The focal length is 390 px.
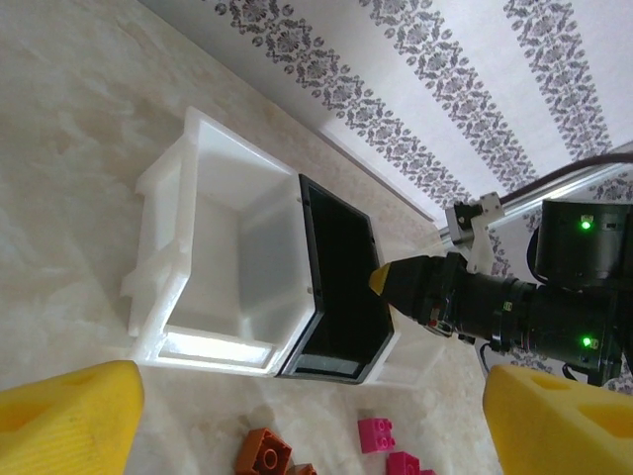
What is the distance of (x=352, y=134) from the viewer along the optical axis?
0.669 meters

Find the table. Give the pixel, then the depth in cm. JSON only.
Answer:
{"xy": [89, 129], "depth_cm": 31.0}

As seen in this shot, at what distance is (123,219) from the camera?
300 millimetres

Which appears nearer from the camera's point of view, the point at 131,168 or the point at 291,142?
the point at 131,168

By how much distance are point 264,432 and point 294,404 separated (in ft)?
0.230

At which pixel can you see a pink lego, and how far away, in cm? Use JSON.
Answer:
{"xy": [376, 433], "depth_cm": 39.8}

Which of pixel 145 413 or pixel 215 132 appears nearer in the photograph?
pixel 145 413

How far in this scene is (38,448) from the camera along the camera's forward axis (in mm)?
61

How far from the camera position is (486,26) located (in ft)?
1.717

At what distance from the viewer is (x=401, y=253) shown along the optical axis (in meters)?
0.532

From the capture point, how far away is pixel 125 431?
0.285ft

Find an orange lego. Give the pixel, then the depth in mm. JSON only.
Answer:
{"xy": [265, 453], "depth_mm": 283}

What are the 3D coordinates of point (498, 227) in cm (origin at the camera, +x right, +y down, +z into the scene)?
(44.5, -3.2, 91.2)

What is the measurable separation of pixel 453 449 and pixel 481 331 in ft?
1.038

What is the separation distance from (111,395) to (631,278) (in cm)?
31.4

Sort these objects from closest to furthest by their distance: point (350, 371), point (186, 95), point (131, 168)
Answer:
1. point (131, 168)
2. point (350, 371)
3. point (186, 95)

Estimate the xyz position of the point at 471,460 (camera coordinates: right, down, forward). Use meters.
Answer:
(0.238, 0.324, 0.567)

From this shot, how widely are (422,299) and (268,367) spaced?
150 mm

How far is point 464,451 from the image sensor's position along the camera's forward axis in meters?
0.563

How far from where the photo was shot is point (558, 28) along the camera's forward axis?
536mm
